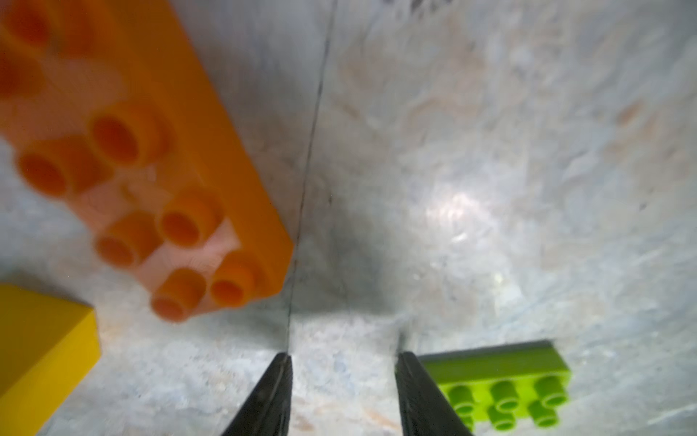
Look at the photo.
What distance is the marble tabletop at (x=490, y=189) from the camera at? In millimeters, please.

The estimated depth of the marble tabletop at (x=490, y=189) from the camera is 67 mm.

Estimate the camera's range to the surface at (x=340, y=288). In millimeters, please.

From where the picture was taken, the surface at (x=340, y=288) is about 86 mm away.

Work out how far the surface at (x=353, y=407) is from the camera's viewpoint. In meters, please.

The surface at (x=353, y=407) sits 0.124 m from the camera.

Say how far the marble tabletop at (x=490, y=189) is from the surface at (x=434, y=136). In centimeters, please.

The estimated distance from the surface at (x=434, y=136) to the marble tabletop at (x=490, y=189) is 2.2 cm.

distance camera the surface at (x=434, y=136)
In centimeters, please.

Measured from the camera, the surface at (x=434, y=136) is 6.1 cm away.

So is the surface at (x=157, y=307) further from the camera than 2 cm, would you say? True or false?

true

